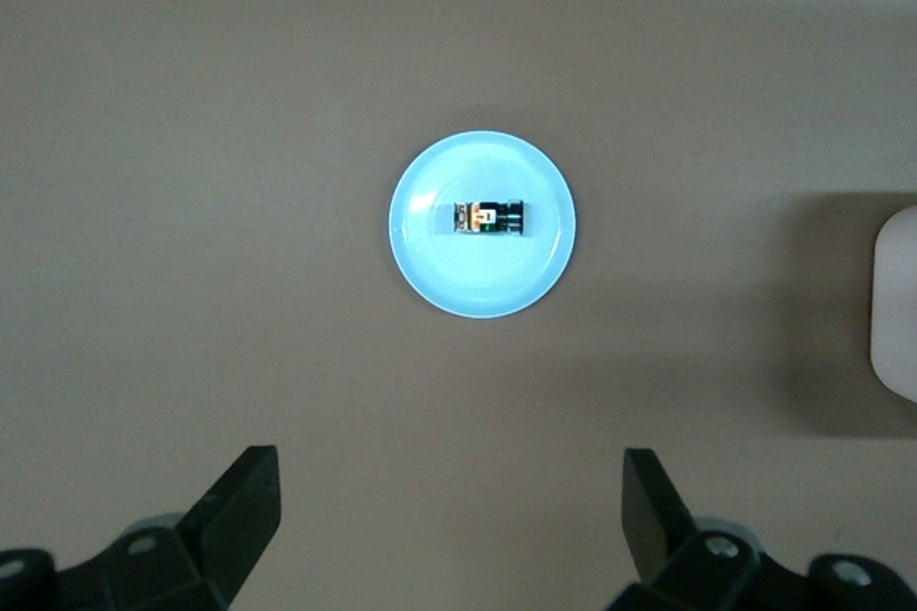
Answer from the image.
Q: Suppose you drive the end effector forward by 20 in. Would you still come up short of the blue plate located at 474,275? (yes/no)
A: no
